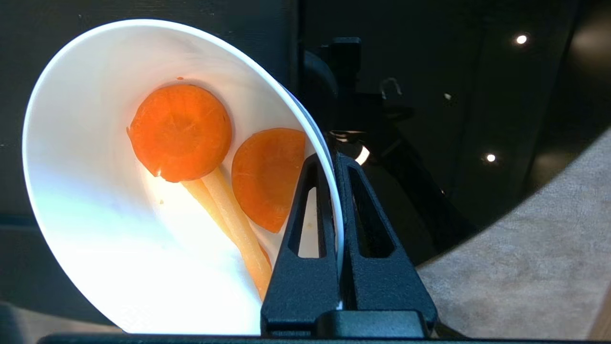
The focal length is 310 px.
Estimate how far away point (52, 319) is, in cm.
33.2
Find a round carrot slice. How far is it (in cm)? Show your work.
Location: (268, 159)
Opposite edges: (252, 219), (277, 128)
Span in the image = √((277 - 252)² + (219 - 128)²) = 94 px
Actual span ≈ 4.3 cm
Depth = focal length × actual span / span in the image = 310 × 4.3 / 94 = 14.2 cm
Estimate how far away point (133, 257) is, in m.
0.142
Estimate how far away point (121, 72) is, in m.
0.120
